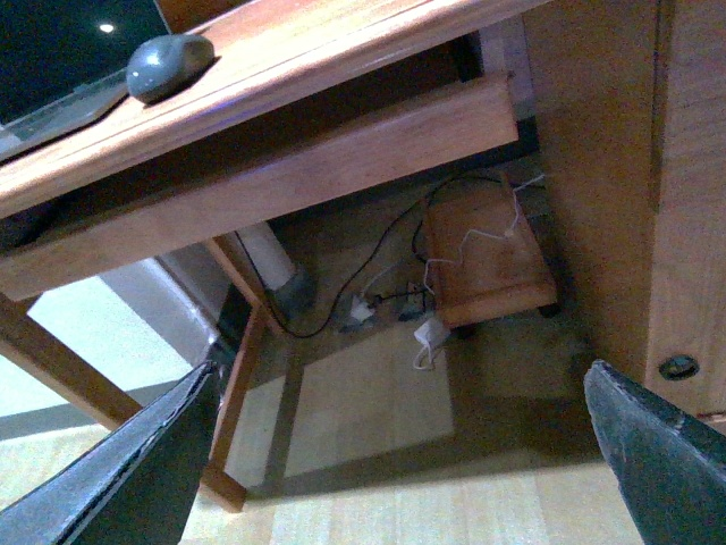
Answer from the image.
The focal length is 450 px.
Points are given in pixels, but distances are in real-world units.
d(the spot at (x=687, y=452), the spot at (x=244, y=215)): 0.341m
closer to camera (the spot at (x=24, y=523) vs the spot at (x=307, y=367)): the spot at (x=24, y=523)
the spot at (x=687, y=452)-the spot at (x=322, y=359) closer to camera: the spot at (x=687, y=452)
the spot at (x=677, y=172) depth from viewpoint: 0.347m
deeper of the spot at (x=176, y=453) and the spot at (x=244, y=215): the spot at (x=244, y=215)
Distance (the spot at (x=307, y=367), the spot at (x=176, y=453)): 1.031m
